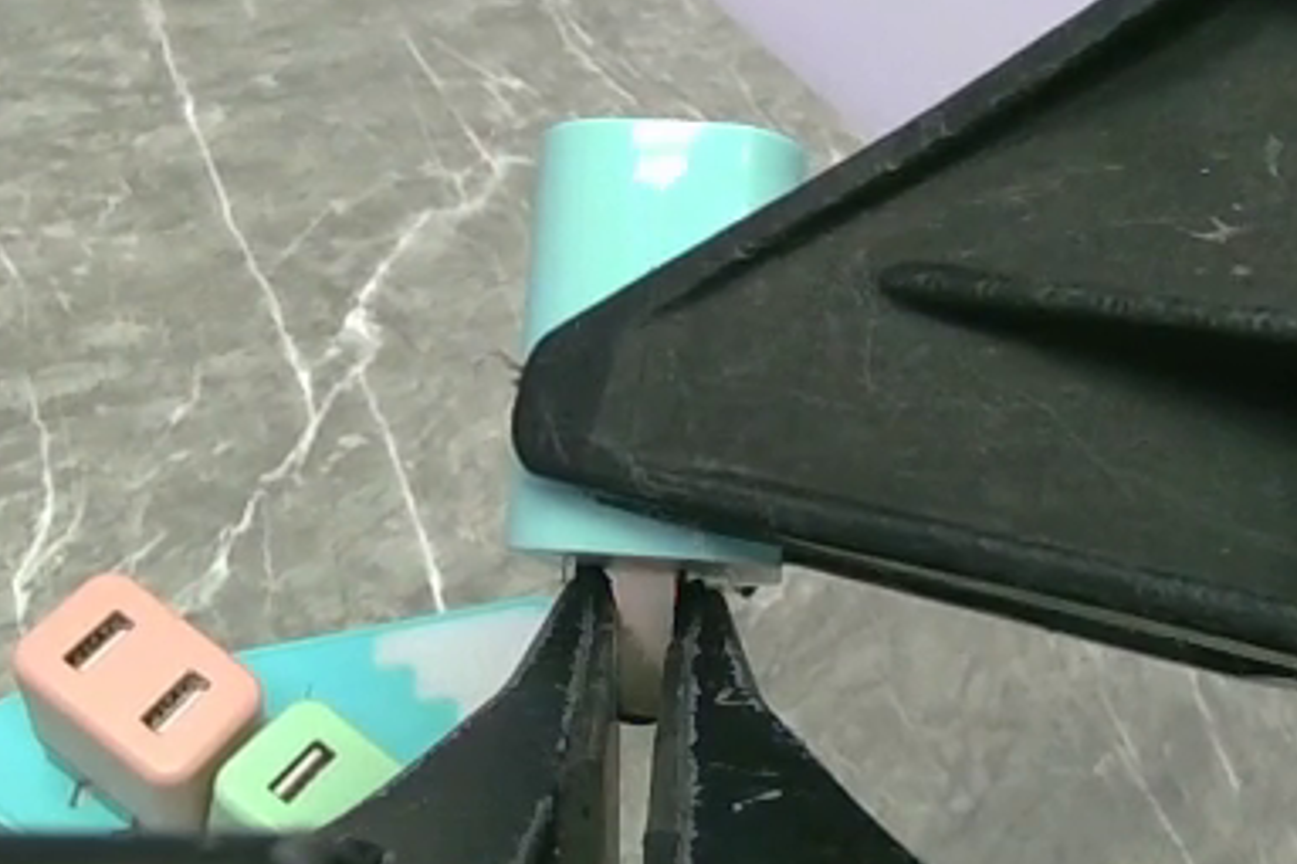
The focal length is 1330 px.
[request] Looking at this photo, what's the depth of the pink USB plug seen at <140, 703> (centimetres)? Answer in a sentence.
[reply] The distance between the lens and the pink USB plug seen at <140, 703> is 22.9 cm.
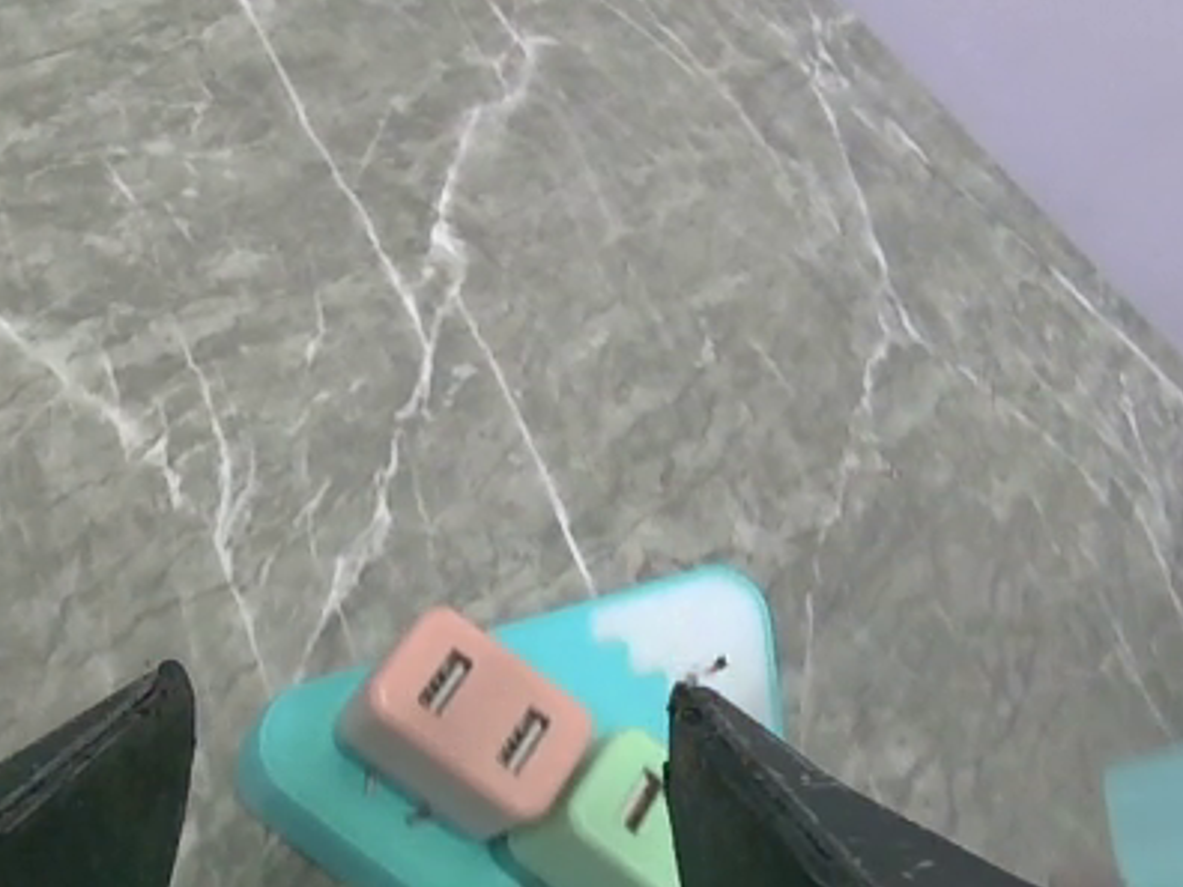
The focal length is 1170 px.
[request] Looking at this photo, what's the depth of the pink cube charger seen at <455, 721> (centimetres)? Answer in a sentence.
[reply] The distance between the lens and the pink cube charger seen at <455, 721> is 21.3 cm.
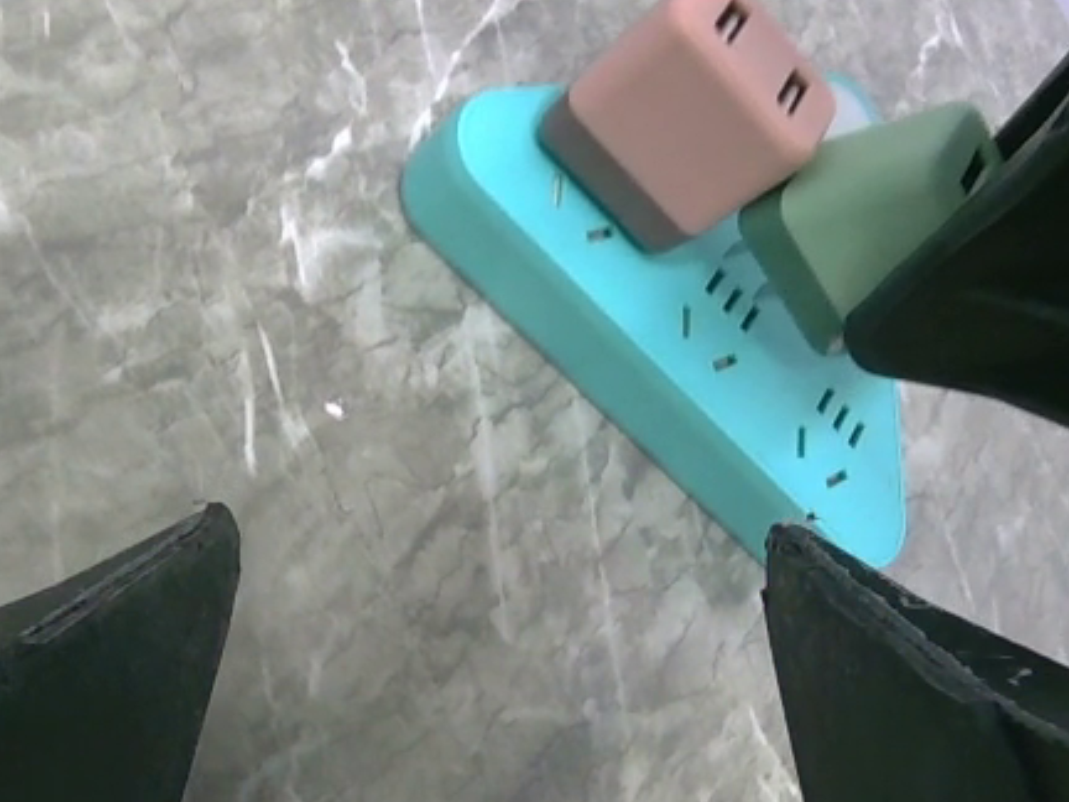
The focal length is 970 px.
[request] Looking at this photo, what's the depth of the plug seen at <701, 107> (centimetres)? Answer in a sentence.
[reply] The distance between the lens and the plug seen at <701, 107> is 18.4 cm.
